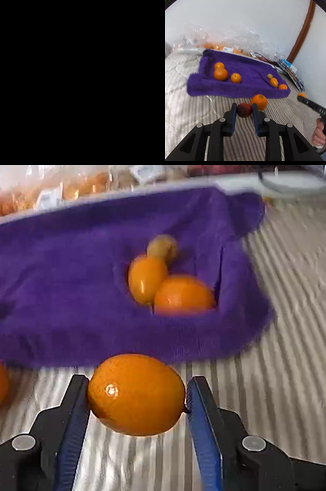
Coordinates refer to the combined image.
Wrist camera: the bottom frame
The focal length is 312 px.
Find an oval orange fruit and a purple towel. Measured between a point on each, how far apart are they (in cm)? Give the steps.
Oval orange fruit: at (136, 394), depth: about 10.4 cm
Purple towel: at (77, 275), depth: about 29.9 cm
Gap across the image: about 8.4 cm
Depth gap = 29.9 - 10.4 = 19.5 cm
Total distance = sqrt(gap across the image^2 + depth gap^2) = sqrt(8.4^2 + 19.5^2) = 21.2 cm
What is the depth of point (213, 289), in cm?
20.8
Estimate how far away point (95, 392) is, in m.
0.108
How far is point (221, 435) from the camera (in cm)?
8.1
